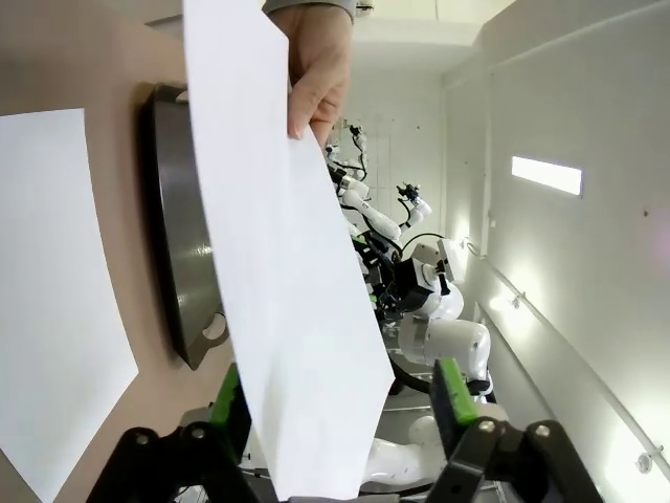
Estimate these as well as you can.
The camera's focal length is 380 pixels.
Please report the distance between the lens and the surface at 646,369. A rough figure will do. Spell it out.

one hundred forty-seven centimetres

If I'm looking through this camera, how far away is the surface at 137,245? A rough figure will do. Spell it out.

forty-one centimetres

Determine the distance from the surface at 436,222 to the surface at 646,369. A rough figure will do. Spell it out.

three hundred ninety-six centimetres

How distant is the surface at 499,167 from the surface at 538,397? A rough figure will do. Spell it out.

two hundred eighteen centimetres

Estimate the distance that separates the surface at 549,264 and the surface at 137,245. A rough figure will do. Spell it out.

two hundred ninety-two centimetres

